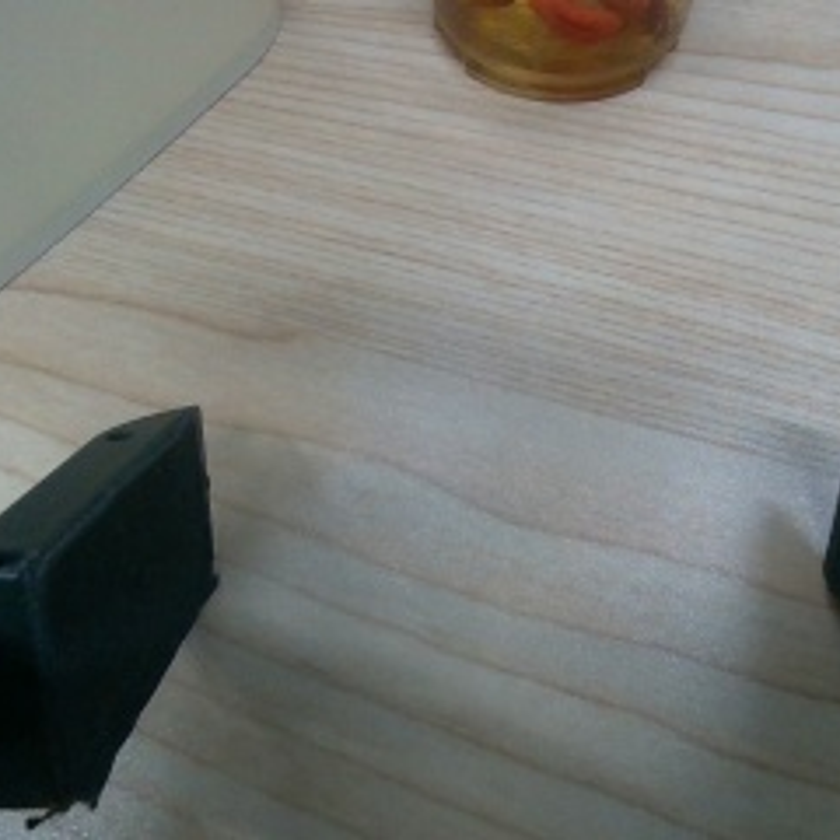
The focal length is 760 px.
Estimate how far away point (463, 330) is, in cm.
11.9
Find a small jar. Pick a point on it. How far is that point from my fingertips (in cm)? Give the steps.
Where the fingertips would meet: at (503, 463), depth ≈ 11.2 cm
Small jar: at (544, 47), depth ≈ 13.4 cm
Ahead = object depth − fingertip depth = 13.4 − 11.2 = 2.2 cm
Right of the fingertips ≈ 0.9 cm
Down from the fingertips ≈ -7.2 cm
Total distance = √(ahead² + right² + down²) = √(2.2² + 0.9² + (-7.2)²) = 7.6 cm
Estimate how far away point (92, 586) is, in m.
0.065
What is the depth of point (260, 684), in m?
0.095
